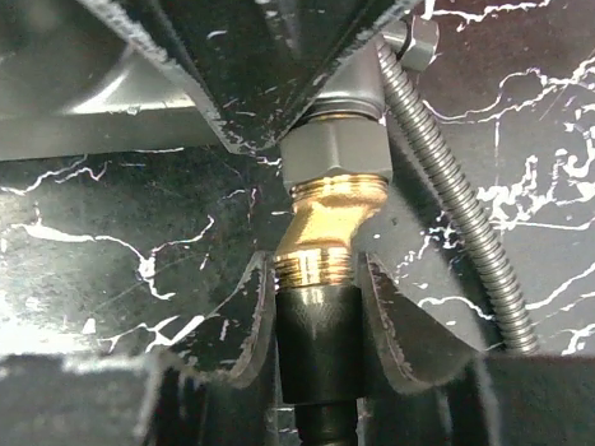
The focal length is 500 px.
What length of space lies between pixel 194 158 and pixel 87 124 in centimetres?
6.1

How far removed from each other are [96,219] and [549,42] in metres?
0.234

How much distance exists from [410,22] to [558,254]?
131 mm

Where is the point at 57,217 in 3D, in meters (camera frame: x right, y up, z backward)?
(-0.078, 0.002, -0.169)

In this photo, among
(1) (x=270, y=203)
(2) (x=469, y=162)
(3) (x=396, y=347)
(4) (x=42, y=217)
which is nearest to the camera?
(3) (x=396, y=347)

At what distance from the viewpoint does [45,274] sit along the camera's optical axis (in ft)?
0.545

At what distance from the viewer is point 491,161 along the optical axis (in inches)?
8.96

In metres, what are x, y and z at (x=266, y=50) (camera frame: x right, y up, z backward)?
(-0.006, 0.034, -0.098)

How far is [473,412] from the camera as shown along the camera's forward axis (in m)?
0.032

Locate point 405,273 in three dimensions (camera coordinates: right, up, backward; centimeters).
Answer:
(4.5, -2.1, -20.7)

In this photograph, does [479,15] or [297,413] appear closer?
[297,413]

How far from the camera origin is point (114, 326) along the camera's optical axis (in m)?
0.171

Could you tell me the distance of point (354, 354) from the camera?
11.5cm

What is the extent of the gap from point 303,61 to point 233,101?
0.062 feet

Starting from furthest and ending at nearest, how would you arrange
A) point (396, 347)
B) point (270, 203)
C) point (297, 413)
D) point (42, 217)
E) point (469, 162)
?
1. point (469, 162)
2. point (270, 203)
3. point (42, 217)
4. point (297, 413)
5. point (396, 347)

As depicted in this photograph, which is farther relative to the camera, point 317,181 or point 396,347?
point 317,181

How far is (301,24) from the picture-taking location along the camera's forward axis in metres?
0.093

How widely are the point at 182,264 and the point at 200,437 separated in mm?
134

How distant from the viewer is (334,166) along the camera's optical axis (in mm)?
118

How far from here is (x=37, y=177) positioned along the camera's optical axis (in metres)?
0.168

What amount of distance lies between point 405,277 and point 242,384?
154mm

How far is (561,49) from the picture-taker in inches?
9.87

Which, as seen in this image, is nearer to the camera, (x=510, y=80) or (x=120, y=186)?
(x=120, y=186)
